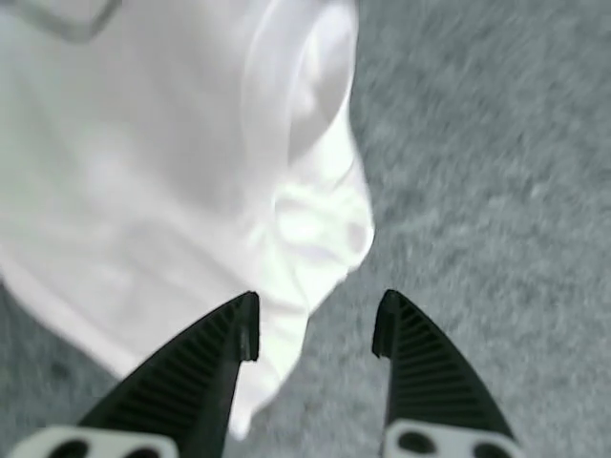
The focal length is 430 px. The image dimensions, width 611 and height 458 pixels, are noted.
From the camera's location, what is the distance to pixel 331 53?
0.593ft

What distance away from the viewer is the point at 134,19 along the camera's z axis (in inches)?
6.95

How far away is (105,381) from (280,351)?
84 millimetres

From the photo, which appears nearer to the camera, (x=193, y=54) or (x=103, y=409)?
(x=103, y=409)

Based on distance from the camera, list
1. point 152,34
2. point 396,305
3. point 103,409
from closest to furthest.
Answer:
point 103,409
point 396,305
point 152,34

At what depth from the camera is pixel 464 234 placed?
196 millimetres

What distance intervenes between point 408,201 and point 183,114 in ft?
0.343

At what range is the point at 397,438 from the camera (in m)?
0.075

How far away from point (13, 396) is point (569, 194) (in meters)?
0.275

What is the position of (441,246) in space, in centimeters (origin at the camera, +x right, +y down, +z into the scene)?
(5.9, 0.8, 19.7)

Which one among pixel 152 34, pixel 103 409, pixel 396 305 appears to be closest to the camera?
pixel 103 409

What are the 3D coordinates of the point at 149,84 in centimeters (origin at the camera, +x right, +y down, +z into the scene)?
(-6.8, -6.1, 18.1)

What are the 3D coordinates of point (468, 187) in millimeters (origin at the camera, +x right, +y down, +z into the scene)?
(69, -19, 192)

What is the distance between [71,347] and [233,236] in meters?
0.094

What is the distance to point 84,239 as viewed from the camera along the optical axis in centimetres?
19.2

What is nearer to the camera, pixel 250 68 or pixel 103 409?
pixel 103 409

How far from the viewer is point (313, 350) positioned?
204mm

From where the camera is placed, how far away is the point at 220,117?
7.24 inches

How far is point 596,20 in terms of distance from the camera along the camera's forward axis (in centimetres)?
18.1

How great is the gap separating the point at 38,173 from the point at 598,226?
9.83 inches

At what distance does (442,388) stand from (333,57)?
141 millimetres

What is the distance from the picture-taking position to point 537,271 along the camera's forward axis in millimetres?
200
